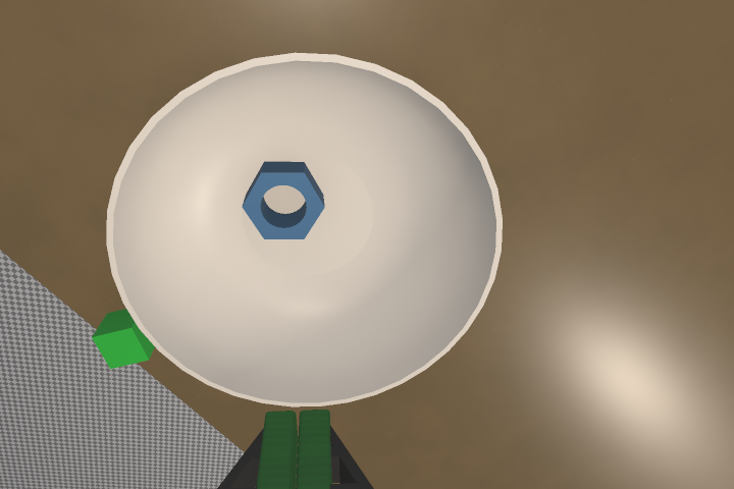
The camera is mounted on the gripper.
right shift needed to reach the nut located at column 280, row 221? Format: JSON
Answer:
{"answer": false}
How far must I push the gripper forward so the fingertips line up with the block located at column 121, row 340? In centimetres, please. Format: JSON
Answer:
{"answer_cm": 13.6}
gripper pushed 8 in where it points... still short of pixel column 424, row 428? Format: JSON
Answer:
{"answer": false}
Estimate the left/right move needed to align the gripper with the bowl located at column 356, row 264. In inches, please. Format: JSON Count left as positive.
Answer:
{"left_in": -1.1}
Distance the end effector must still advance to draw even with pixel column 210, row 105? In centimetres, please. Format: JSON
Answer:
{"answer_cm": 13.7}
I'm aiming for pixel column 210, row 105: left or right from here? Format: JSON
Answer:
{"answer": "left"}
